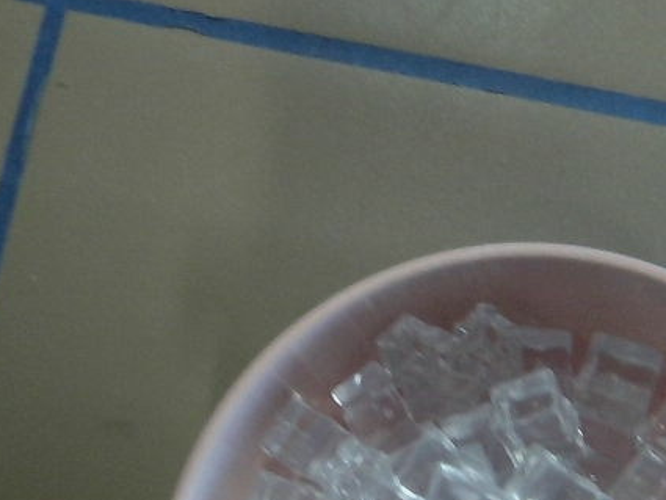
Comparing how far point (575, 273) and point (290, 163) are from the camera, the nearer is point (575, 273).
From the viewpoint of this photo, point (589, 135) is 30.4 centimetres away.
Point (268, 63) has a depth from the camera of 31.2 centimetres.
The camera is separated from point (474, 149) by 30.4 centimetres.
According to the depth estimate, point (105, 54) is 31.5 centimetres from the camera.
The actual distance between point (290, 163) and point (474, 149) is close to 7.7 centimetres.
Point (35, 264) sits 30.4 centimetres from the camera.
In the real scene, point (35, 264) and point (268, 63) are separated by 13.1 centimetres, point to point.
